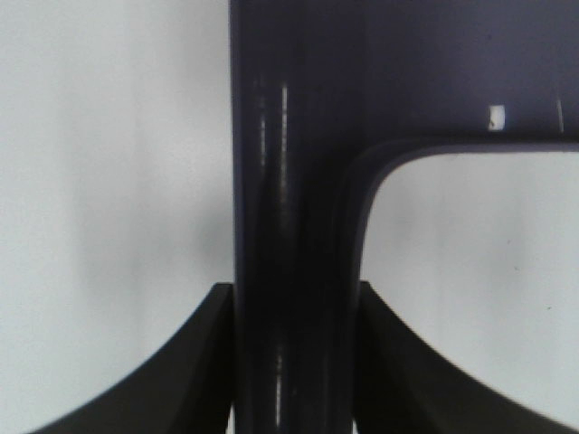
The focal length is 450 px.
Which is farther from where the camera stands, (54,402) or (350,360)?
(54,402)

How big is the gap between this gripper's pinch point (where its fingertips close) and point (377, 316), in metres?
0.03

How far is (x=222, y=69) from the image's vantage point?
165mm

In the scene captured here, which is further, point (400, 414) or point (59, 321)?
point (59, 321)

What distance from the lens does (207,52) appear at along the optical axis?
164mm

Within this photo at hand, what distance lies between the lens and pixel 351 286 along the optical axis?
11.5 centimetres

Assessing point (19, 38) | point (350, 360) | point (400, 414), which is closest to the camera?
point (400, 414)

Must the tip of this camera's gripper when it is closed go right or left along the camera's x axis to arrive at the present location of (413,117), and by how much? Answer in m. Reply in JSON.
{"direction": "right", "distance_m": 0.042}

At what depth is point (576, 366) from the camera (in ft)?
0.67

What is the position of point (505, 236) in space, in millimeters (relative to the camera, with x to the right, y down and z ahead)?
(92, 17, 190)

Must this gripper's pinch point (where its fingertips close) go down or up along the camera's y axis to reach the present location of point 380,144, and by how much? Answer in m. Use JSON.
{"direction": "up", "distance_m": 0.049}

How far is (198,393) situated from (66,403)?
146 millimetres

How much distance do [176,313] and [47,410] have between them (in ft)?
0.22

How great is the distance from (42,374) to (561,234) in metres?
0.22

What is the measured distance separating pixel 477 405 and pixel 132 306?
146mm

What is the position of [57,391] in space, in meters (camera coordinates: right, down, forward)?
(-0.094, 0.079, 0.183)

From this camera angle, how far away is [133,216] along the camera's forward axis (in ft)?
0.57

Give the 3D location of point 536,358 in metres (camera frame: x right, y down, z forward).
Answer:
(0.111, 0.072, 0.202)

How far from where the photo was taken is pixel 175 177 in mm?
171

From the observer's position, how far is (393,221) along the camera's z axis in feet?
0.60

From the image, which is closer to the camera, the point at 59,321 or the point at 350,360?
the point at 350,360

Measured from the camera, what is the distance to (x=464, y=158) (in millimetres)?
180

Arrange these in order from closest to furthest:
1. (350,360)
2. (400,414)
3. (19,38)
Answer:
(400,414) < (350,360) < (19,38)

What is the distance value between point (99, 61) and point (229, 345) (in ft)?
0.38

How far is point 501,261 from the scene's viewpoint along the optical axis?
0.19 meters

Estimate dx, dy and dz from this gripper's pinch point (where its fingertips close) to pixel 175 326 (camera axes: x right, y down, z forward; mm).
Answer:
(-46, 21, 62)
